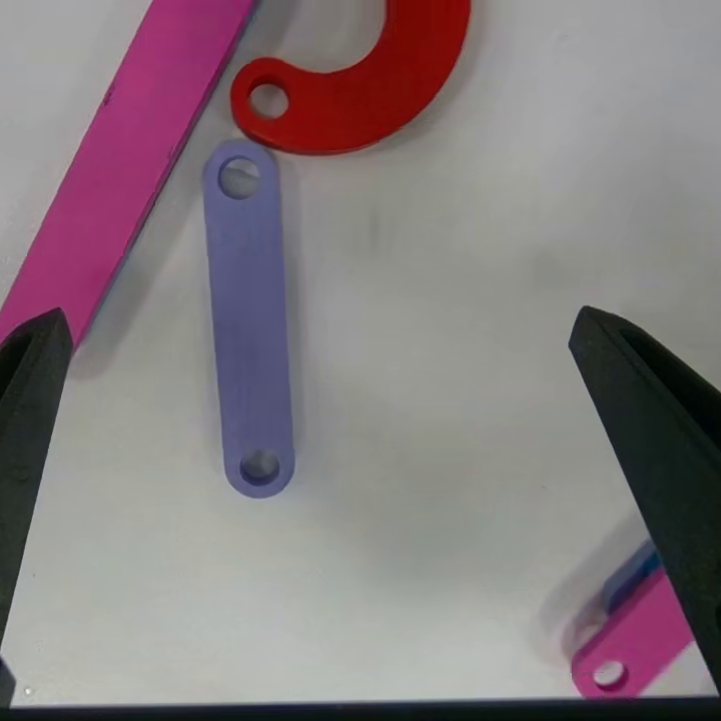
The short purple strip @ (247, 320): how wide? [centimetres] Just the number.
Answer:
1.9
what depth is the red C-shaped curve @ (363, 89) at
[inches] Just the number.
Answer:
6.0
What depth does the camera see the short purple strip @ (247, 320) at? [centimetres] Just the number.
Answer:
16.1
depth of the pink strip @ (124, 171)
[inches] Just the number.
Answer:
5.9
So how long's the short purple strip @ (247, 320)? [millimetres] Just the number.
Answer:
89
